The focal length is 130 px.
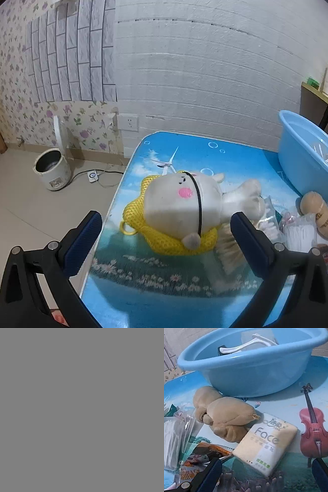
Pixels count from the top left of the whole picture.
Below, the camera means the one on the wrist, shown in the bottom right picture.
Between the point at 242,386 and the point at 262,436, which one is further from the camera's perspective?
the point at 242,386

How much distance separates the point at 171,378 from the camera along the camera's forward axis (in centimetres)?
91.6

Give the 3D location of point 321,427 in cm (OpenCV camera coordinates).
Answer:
(9.7, 2.1, 13.8)

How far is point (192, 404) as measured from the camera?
23.8 cm

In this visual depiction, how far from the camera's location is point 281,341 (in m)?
0.257

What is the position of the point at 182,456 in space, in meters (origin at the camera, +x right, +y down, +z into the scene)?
(-0.101, 0.066, 0.165)

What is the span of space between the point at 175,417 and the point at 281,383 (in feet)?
0.545

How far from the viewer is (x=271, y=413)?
174mm

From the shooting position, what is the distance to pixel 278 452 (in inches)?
4.44

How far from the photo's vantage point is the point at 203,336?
24.5 centimetres

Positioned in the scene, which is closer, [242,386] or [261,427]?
[261,427]

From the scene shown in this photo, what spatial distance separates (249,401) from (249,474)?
4.37 inches

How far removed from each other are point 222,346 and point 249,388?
0.468 feet

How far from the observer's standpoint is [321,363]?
23.1 cm

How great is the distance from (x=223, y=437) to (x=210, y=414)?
31 millimetres

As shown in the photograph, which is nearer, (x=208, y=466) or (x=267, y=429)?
(x=208, y=466)

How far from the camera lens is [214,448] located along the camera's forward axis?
5.75 inches
